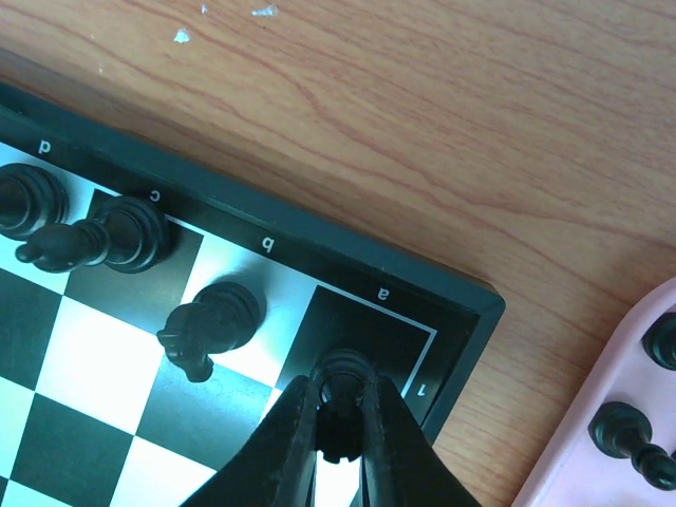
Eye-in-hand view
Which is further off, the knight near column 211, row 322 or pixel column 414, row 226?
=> pixel column 414, row 226
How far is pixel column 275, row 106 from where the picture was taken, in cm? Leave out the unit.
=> 11.5
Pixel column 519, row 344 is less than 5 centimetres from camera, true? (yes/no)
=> no
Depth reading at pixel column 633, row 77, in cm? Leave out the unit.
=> 10.5
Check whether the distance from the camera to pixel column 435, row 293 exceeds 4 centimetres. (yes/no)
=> yes
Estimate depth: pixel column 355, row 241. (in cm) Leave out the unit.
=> 10.4
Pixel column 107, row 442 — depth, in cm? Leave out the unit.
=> 11.8
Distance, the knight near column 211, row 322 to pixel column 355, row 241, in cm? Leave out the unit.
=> 3.9
